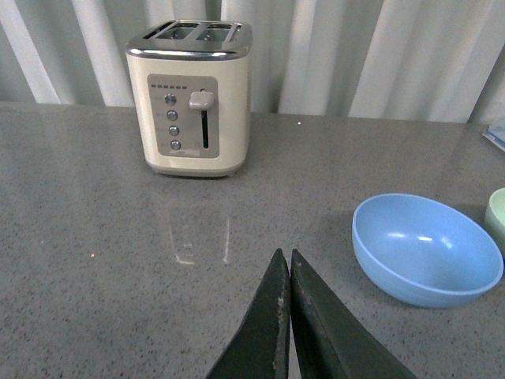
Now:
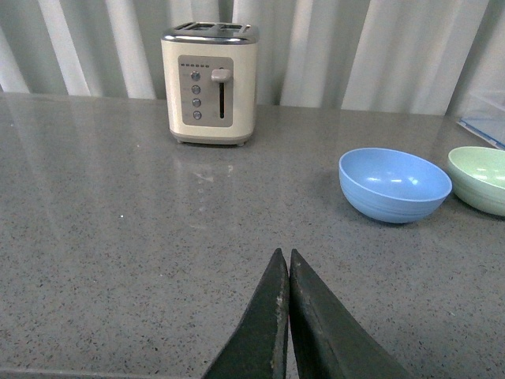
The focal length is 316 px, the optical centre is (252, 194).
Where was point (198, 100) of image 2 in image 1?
[176, 128]
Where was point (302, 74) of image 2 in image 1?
[304, 78]
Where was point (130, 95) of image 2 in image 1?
[106, 103]
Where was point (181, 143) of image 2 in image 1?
[160, 174]
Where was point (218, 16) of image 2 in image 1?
[204, 10]
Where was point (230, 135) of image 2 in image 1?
[217, 167]
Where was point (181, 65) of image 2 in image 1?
[152, 86]
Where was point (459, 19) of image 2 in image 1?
[494, 11]
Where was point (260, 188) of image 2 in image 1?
[253, 244]
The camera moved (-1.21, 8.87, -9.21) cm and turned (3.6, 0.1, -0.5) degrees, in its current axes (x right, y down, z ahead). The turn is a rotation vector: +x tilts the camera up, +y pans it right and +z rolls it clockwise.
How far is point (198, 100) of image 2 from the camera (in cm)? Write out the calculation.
In image 1: (176, 128)
Lens distortion: small
Corrected for the turn = (176, 128) rotated by (-3.6, -0.1, 0.5) degrees = (177, 148)
Parallax in y = 148 - 100 = 48 px
Pixels from centre = 148 - 194 = -46 px
Depth = (focal length * move down - pixels from centre * move ahead) / parallax = (316 * 8.87 - (-46) * (-9.21)) / 48 = (2802.92 - 423.66) / 48 = 2379.26 / 48 = 49.6 cm
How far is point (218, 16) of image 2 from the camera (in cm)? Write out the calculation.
In image 1: (204, 10)
Lens distortion: small
Corrected for the turn = (204, 10) rotated by (-3.6, -0.1, 0.5) degrees = (207, 35)
Parallax in y = 35 - 16 = 19 px
Pixels from centre = 35 - 194 = -159 px
Depth = (focal length * move down - pixels from centre * move ahead) / parallax = (316 * 8.87 - (-159) * (-9.21)) / 19 = (2802.92 - 1464.39) / 19 = 1338.53 / 19 = 70.4 cm
